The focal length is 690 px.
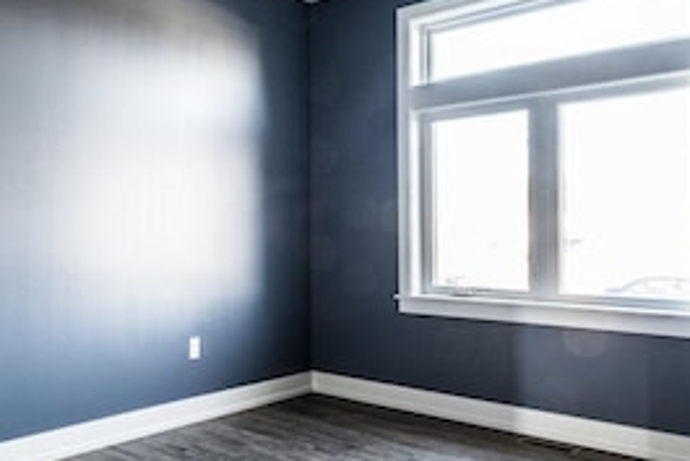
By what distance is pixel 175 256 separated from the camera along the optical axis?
3825 mm

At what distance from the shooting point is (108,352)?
11.2 feet

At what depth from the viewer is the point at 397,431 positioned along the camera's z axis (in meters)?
3.93

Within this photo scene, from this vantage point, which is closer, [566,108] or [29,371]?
[29,371]

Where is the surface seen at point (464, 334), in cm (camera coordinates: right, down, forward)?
(64, 60, 421)

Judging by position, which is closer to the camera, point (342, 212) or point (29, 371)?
point (29, 371)

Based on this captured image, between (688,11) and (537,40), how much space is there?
2.31 feet

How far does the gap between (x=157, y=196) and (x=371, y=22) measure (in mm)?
1855

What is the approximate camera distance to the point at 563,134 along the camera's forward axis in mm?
3978

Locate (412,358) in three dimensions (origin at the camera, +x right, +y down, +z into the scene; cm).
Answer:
(36, 78, 439)

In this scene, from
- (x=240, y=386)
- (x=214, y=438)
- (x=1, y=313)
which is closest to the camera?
(x=1, y=313)

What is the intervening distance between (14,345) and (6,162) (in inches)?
33.5

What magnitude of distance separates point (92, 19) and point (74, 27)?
0.13 meters

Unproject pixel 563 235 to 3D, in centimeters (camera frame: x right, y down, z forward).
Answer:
(110, 3, 398)

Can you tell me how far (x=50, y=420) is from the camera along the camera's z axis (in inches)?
122

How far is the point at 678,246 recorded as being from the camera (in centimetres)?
371

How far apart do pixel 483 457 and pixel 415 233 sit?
1.40 m

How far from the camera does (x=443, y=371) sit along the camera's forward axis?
4.27 metres

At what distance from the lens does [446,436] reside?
388cm

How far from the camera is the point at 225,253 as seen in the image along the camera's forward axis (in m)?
4.17

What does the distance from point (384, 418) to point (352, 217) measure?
1.28 meters

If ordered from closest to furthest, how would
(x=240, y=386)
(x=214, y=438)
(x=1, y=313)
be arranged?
1. (x=1, y=313)
2. (x=214, y=438)
3. (x=240, y=386)

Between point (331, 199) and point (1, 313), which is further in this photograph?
point (331, 199)
